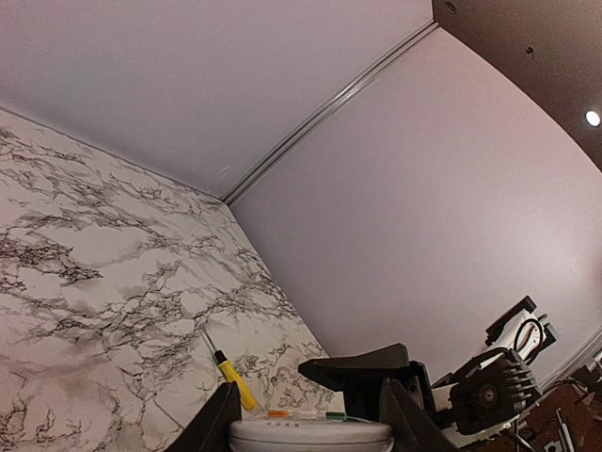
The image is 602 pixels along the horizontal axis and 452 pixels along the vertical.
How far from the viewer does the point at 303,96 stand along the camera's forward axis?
86.5 centimetres

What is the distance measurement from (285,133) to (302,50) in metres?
0.281

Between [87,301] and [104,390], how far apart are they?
0.113 metres

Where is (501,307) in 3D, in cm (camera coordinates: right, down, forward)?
(49.7, 19.0, 69.2)

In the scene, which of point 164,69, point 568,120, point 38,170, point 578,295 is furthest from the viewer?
point 568,120

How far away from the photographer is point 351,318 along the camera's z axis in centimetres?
82.8

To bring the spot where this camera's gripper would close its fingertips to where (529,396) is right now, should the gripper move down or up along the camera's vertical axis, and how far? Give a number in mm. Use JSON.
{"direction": "down", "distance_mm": 41}

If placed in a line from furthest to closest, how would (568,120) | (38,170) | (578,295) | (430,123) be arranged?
(568,120), (430,123), (578,295), (38,170)

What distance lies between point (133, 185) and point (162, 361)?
1.276 ft

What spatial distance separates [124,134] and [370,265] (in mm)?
687

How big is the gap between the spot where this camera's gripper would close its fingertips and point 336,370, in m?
0.099

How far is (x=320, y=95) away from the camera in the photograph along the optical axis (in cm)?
90.2

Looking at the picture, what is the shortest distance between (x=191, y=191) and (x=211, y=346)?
48.9cm

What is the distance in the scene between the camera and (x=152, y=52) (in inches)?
19.59

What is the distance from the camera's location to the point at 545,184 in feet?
2.269

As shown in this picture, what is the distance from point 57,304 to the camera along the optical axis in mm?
273

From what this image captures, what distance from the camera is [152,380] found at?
31.9 centimetres

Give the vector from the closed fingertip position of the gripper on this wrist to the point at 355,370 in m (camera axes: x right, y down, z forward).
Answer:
(0.030, 0.036, 0.098)

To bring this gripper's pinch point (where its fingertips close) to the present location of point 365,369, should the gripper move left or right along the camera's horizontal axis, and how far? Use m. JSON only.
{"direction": "right", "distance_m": 0.037}

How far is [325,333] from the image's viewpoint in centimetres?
84.3

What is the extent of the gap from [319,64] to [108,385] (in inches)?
33.70

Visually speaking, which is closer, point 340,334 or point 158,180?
point 158,180

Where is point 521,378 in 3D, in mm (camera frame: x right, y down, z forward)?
(124, 84, 141)

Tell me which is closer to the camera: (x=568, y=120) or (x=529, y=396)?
(x=529, y=396)

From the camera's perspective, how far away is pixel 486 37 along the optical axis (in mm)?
1642

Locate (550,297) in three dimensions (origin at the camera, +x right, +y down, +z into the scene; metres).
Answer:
(0.630, 0.166, 0.644)

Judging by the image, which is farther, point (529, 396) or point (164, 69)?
point (164, 69)
